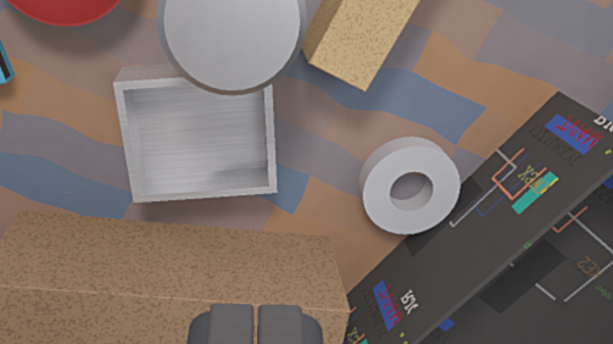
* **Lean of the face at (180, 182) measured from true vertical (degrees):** 0
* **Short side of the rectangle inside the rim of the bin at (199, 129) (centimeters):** 7.4
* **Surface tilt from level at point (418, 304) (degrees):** 90
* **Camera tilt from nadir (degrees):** 25
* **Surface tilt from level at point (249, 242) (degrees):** 90
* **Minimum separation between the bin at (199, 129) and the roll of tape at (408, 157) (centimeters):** 6.5
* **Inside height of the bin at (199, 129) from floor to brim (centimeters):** 3.3
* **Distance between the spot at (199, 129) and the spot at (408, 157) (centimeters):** 15.0
